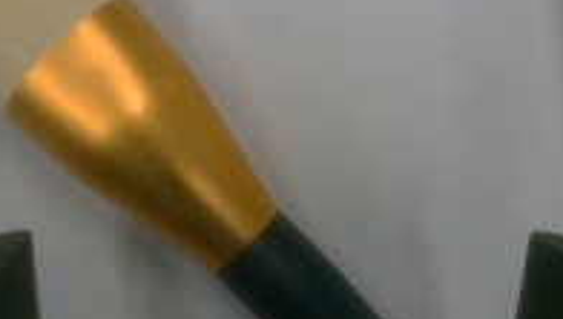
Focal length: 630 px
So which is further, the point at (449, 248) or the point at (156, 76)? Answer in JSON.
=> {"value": "point at (449, 248)"}
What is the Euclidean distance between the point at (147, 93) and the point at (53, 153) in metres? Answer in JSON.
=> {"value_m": 0.020}
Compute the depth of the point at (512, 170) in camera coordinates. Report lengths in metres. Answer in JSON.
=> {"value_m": 0.137}
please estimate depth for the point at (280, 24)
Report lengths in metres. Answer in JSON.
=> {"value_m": 0.132}
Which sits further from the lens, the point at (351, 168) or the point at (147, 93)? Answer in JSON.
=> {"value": "point at (351, 168)"}
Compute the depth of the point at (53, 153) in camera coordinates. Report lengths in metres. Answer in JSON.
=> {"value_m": 0.105}
